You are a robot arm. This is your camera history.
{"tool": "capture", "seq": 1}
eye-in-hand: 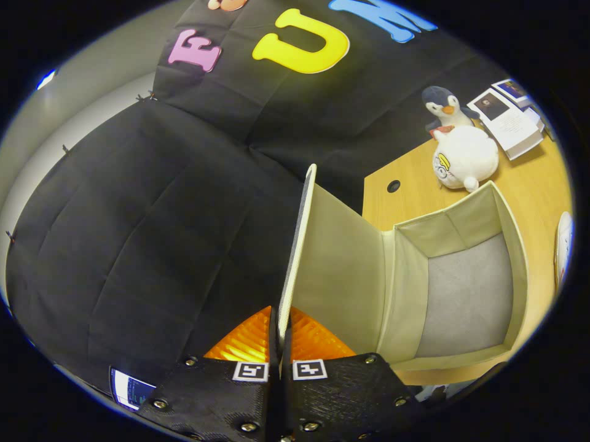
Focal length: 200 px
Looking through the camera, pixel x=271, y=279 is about 770 mm away.
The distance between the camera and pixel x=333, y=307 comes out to 184 mm.
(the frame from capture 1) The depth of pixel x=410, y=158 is 641 mm.
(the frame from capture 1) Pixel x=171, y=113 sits 697 mm from the camera.
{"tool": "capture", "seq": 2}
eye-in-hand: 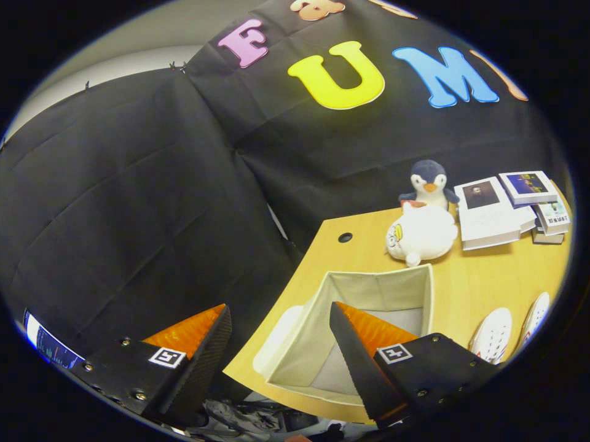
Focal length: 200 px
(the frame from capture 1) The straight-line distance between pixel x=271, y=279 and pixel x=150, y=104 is 1155 mm.
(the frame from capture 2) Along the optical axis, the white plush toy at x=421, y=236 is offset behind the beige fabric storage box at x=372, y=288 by 74 mm.
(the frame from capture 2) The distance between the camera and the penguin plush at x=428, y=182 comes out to 450 mm.
